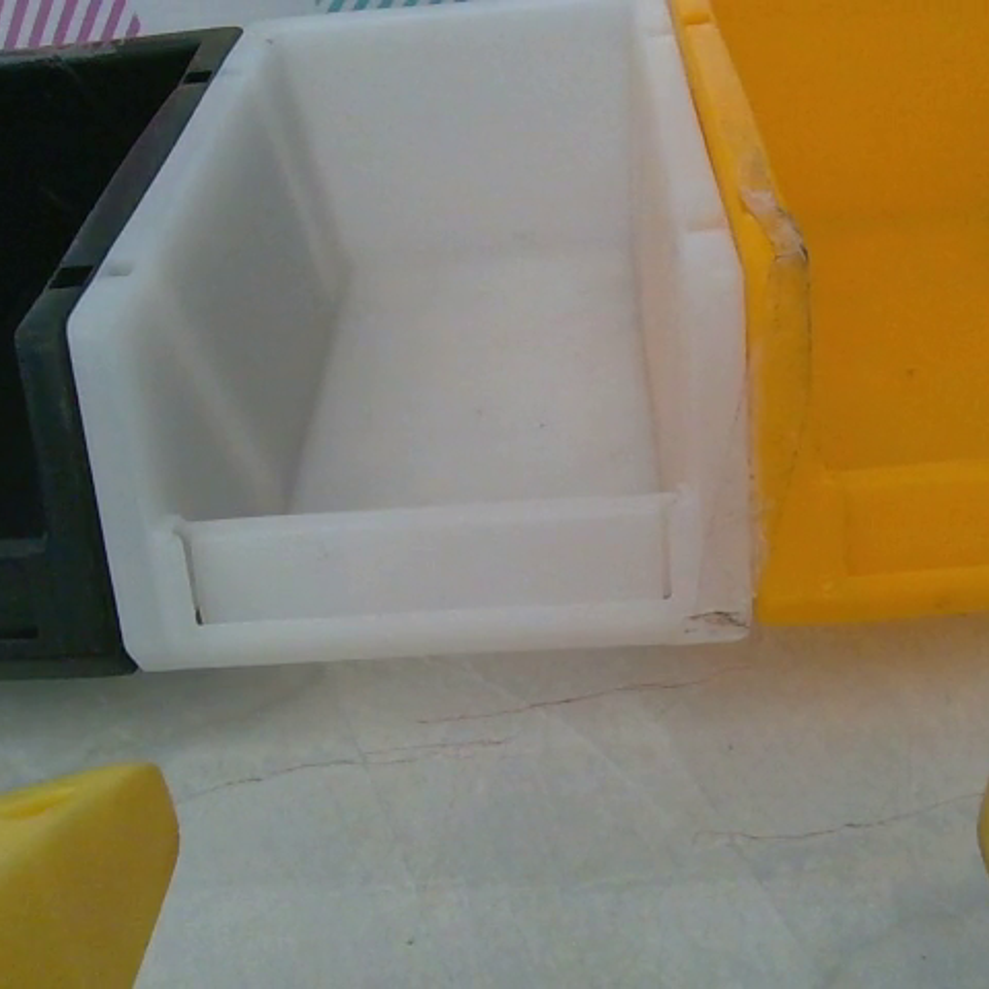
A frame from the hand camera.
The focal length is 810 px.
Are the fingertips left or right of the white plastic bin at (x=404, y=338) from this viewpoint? right
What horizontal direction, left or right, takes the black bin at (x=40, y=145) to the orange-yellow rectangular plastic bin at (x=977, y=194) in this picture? right
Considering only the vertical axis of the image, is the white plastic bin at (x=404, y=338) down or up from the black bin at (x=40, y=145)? down
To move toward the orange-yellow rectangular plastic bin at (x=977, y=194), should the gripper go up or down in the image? up
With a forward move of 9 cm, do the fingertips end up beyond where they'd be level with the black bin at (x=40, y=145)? Nope
